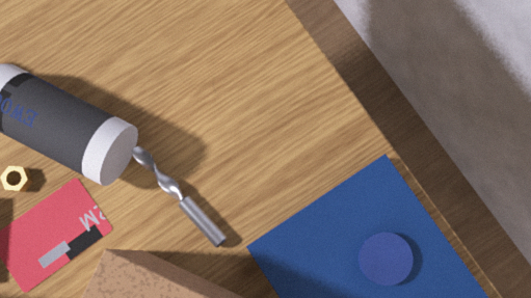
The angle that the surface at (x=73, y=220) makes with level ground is 0 degrees.
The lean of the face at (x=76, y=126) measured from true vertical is 81 degrees.
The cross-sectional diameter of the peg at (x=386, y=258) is 0.04 m.
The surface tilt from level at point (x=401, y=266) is 0 degrees.
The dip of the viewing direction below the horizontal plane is 78 degrees.
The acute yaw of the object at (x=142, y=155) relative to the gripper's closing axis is 48 degrees.
